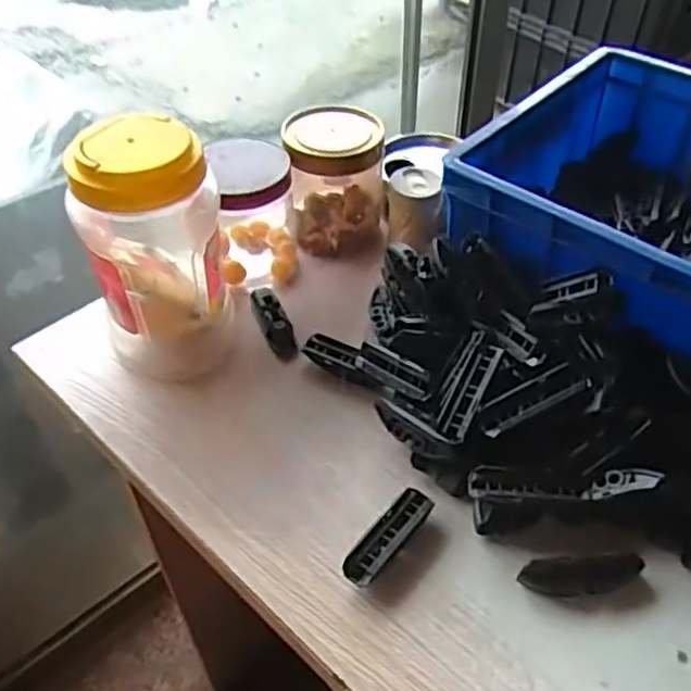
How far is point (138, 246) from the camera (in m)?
0.450
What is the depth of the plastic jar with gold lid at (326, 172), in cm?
62.6
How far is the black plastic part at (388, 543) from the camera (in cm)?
42.9
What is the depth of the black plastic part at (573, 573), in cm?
41.2
